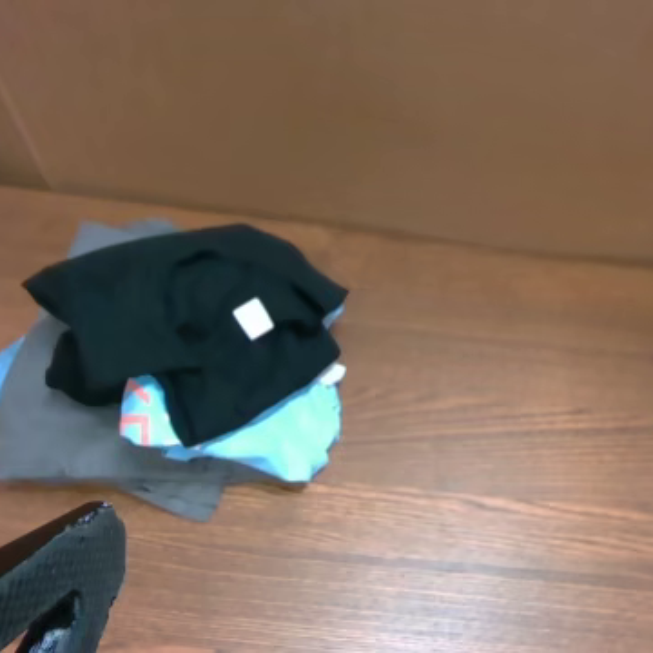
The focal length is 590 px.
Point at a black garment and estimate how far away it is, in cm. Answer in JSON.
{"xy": [144, 298], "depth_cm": 52.1}
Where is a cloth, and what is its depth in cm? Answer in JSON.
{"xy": [60, 445], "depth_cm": 54.2}
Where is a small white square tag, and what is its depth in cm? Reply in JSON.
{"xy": [253, 318], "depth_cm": 56.7}
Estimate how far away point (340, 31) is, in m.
0.584
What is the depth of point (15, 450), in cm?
54.1
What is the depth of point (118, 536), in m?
0.095
